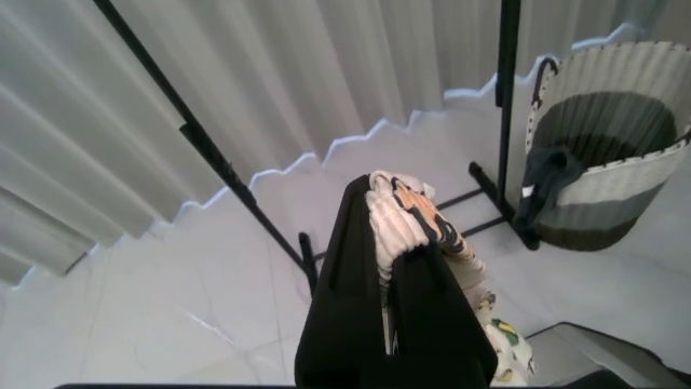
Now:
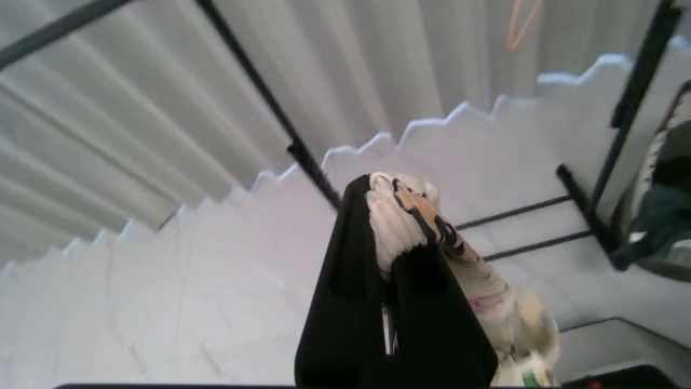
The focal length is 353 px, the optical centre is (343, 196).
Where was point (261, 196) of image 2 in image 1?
[186, 227]
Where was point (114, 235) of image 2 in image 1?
[9, 287]
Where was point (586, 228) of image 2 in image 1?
[499, 215]
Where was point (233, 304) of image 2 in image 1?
[150, 343]
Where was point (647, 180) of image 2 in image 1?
[528, 143]
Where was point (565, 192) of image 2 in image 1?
[477, 186]
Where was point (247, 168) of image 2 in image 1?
[170, 198]
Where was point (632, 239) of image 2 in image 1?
[524, 195]
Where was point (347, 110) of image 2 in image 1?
[268, 129]
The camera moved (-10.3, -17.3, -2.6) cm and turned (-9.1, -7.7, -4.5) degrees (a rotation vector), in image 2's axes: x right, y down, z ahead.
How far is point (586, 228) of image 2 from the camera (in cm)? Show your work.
Match in image 1: (499, 215)
Lens distortion: small
With the camera's turn undone = (499, 215) rotated by (9.1, 7.7, 4.5) degrees = (560, 173)
Shift in y = 173 - 228 = -55 px
Pixels from centre = 173 - 196 = -23 px
Depth = (focal length · move down - pixels from centre · move ahead) / shift = (353 · (-17.3) - (-23) · (-2.6)) / (-55) = (-6106.9 - 59.8) / (-55) = -6166.7 / (-55) = 112.1 cm
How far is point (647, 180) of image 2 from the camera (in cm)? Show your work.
Match in image 1: (528, 143)
Lens distortion: small
With the camera's turn undone = (528, 143) rotated by (9.1, 7.7, 4.5) degrees = (608, 95)
Shift in y = 95 - 180 = -85 px
Pixels from centre = 95 - 196 = -101 px
Depth = (focal length · move down - pixels from centre · move ahead) / shift = (353 · (-17.3) - (-101) · (-2.6)) / (-85) = (-6106.9 - 262.6) / (-85) = -6369.5 / (-85) = 74.9 cm
